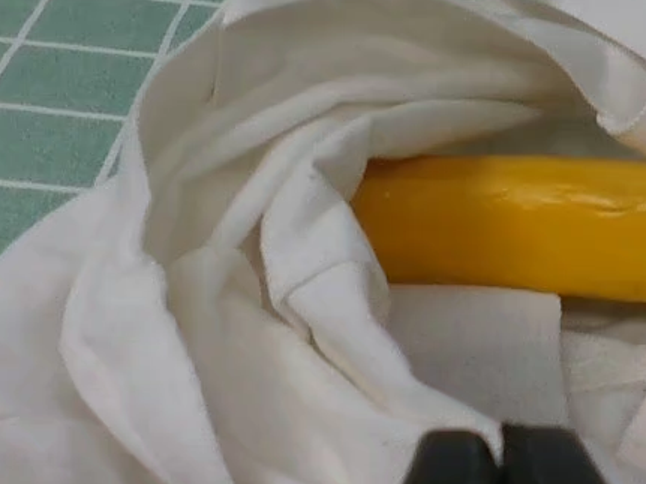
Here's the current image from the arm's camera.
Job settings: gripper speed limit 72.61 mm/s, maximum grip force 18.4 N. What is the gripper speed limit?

72.61 mm/s

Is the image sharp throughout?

No, somewhat soft, with blurry gripper tips.

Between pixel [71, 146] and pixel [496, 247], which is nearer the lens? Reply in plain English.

Pixel [496, 247] is the nearer one.

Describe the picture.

A smooth yellow object lies partly inside crumpled white fabric on a green surface with white grid lines, with two dark gripper tips at the bottom edge.

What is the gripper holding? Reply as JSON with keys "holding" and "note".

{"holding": null, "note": "no object is visible between the fingertips; contact with anything is unclear"}

